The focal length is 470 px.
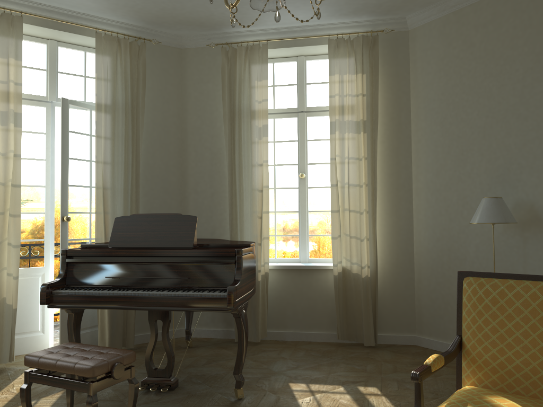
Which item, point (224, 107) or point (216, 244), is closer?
point (216, 244)

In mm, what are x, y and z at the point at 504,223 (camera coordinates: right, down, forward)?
(1943, 166, 3921)

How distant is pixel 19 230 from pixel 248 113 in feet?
8.74

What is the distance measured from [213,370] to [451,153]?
3171mm

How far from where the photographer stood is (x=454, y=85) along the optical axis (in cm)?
479

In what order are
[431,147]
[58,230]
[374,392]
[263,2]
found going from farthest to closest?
1. [58,230]
2. [431,147]
3. [374,392]
4. [263,2]

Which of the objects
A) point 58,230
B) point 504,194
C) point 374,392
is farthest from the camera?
point 58,230

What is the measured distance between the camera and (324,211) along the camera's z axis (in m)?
5.68

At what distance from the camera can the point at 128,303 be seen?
3448mm

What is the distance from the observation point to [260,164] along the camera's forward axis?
5265mm

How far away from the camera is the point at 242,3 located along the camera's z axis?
482cm

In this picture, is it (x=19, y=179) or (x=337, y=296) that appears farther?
(x=337, y=296)

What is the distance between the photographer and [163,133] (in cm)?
557

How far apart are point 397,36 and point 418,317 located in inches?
123

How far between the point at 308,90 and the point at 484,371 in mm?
4171

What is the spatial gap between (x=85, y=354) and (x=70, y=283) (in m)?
1.04

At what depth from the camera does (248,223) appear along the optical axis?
5.36 m

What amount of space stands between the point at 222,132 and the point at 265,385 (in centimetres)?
296

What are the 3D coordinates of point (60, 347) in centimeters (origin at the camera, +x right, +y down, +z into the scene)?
(-136, 93, 304)

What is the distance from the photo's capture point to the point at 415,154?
204 inches

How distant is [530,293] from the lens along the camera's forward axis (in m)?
2.20

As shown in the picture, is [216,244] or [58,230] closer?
[216,244]

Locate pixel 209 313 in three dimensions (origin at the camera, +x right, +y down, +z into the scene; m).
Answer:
(-0.73, 1.30, 5.57)
